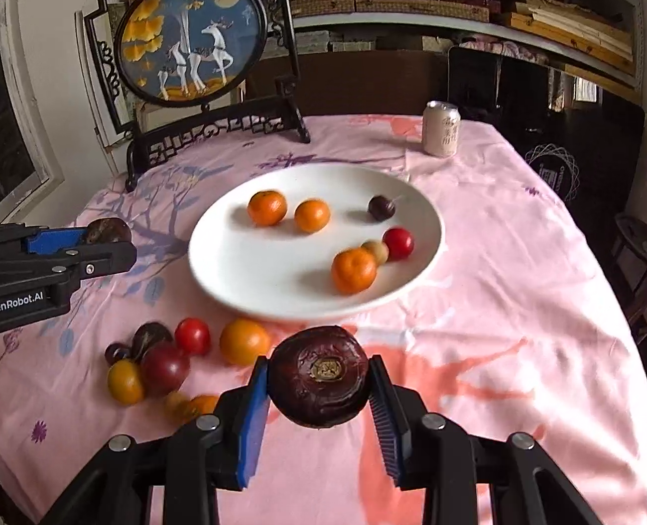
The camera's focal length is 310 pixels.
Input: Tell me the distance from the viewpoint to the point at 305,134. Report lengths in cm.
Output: 56.4 centimetres
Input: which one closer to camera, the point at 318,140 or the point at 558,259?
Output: the point at 558,259
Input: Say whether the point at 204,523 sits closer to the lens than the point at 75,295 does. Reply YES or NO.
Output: YES
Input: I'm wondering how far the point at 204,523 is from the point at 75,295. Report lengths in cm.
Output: 40.4 centimetres
